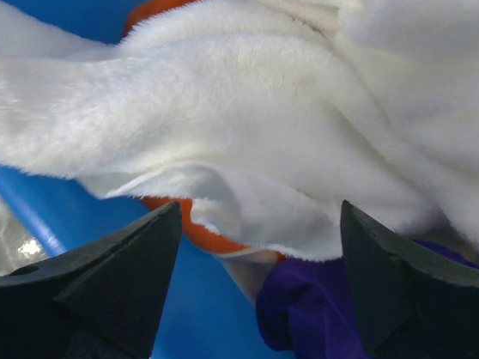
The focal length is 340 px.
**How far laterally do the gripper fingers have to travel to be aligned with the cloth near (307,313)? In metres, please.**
0.028 m to the right

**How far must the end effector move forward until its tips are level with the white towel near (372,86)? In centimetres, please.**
4.6 cm

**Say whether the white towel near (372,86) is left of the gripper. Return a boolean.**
false

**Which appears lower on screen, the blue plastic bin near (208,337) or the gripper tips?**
the blue plastic bin near (208,337)

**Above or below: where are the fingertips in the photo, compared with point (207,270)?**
above

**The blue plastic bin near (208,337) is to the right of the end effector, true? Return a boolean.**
false

